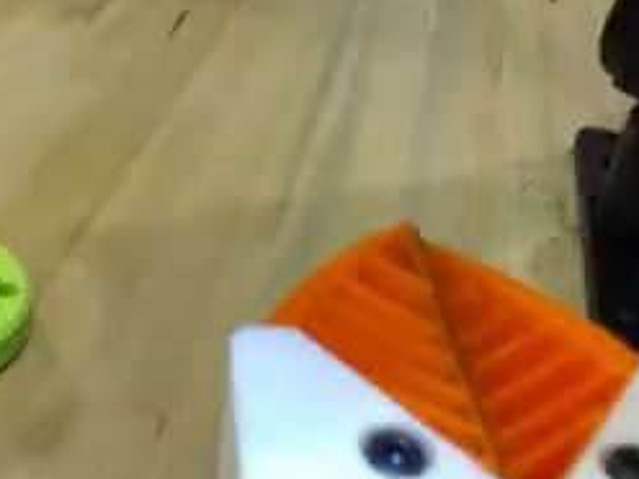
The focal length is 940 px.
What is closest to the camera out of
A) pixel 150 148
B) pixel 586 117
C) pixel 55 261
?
pixel 55 261

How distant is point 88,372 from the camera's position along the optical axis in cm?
38.3

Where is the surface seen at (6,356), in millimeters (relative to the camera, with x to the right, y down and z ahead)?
(-128, 48, 372)

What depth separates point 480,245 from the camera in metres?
0.503

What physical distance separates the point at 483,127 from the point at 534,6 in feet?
0.758

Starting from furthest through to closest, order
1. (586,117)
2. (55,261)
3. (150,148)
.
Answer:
(586,117), (150,148), (55,261)

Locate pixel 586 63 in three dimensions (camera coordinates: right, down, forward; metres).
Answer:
(0.191, -0.129, 0.714)

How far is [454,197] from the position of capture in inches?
21.21

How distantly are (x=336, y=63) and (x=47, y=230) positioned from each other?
0.275 meters

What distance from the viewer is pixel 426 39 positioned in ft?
2.330

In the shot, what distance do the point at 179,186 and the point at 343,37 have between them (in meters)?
0.245

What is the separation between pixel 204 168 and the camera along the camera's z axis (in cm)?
52.1

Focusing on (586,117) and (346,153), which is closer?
(346,153)

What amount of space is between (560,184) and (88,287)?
0.942 feet

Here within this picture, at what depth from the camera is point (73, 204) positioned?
0.474 metres

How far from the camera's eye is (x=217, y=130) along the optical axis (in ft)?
1.827

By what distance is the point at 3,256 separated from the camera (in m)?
0.400

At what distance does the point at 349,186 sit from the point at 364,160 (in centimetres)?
3.2

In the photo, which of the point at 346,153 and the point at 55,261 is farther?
the point at 346,153

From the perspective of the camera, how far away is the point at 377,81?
64.2 cm

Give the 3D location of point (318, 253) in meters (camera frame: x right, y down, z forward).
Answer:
(-0.001, 0.007, 0.476)

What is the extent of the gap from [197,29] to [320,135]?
15.7 centimetres
